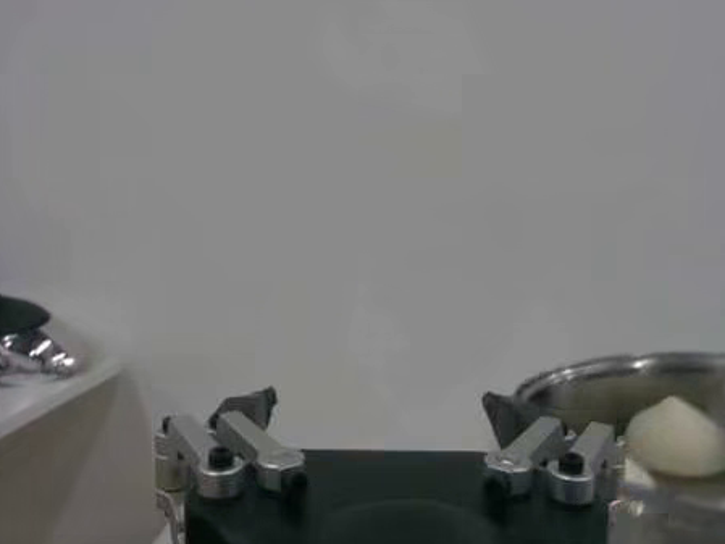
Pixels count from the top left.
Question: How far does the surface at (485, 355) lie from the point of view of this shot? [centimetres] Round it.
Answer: Around 71 centimetres.

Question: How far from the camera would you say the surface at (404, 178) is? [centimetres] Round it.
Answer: Close to 69 centimetres.

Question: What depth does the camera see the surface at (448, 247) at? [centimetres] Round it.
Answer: I'd say 69 centimetres.

